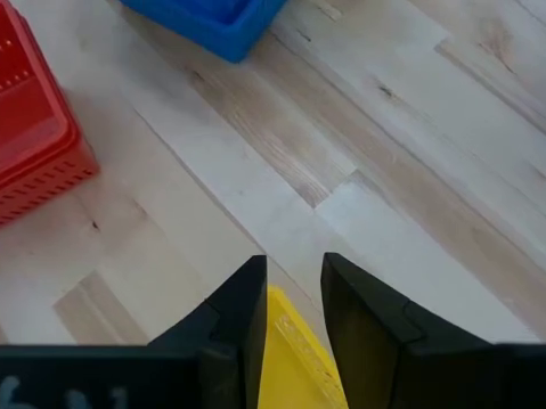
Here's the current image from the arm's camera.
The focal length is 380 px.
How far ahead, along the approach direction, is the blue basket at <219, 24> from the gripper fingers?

189 millimetres.

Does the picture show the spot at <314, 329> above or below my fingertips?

Below.

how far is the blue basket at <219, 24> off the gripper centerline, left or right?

38 millimetres left.

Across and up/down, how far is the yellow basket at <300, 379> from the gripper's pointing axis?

15 millimetres right; 124 millimetres down.

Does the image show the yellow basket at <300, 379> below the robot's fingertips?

Yes.

